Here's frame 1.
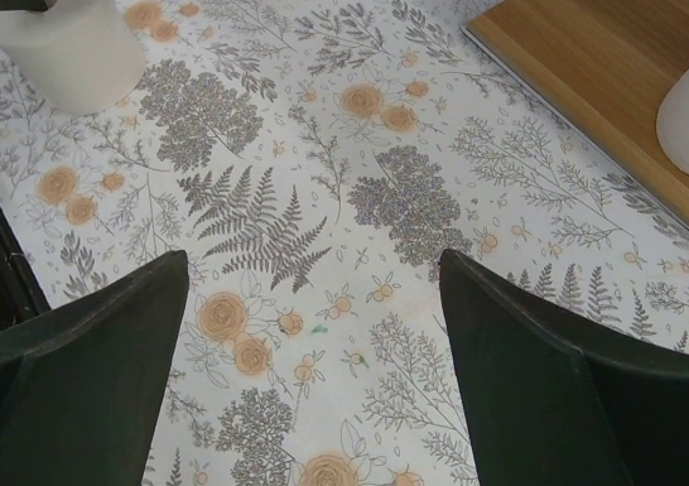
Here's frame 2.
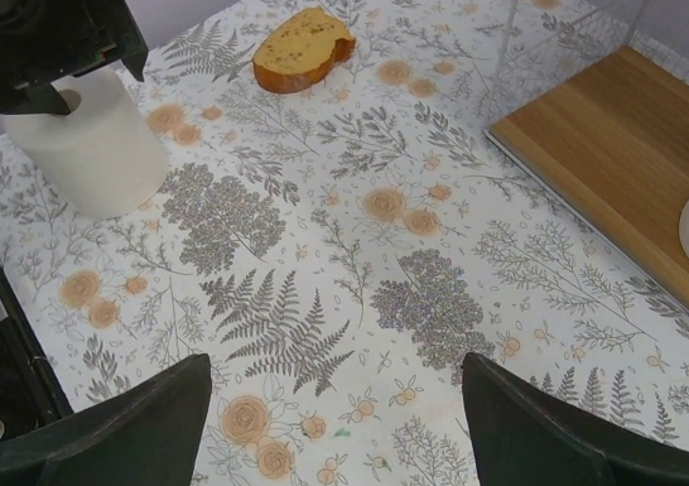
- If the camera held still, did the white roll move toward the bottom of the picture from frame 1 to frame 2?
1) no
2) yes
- 2
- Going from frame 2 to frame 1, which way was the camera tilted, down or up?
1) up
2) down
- 2
